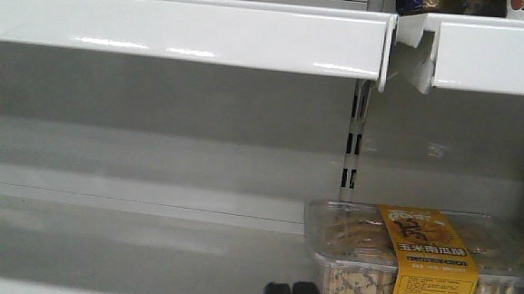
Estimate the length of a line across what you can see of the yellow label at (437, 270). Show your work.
True size ≈ 7.2 cm
Edges: (397, 271), (477, 270)
Apparent size = √((477 − 397)² + (271 − 270)²) = 80 px
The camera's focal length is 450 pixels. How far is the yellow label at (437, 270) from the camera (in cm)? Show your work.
Depth = focal length × true size ÷ apparent size = 450 × 7.2 ÷ 80 = 40.5 cm
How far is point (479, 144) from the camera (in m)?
0.572
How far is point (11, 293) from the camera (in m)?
0.475
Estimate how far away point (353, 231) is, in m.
0.474
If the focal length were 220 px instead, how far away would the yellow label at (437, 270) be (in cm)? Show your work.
Depth = focal length × true size ÷ apparent size = 220 × 7.2 ÷ 80 = 19.8 cm
